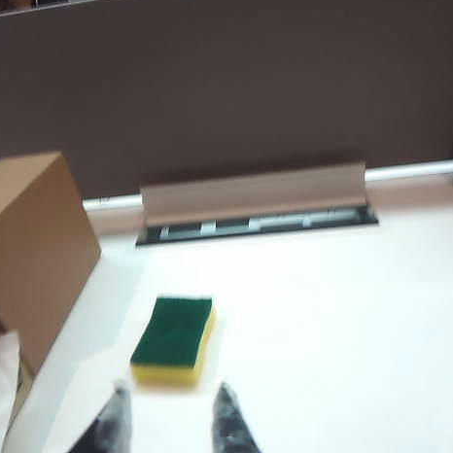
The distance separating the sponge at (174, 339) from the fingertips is 391 mm.
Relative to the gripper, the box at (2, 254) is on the left.
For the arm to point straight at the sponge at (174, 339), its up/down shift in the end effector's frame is 277 mm down.
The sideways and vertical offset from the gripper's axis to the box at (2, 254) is 217 mm left and 188 mm down.
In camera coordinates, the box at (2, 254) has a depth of 456 mm.
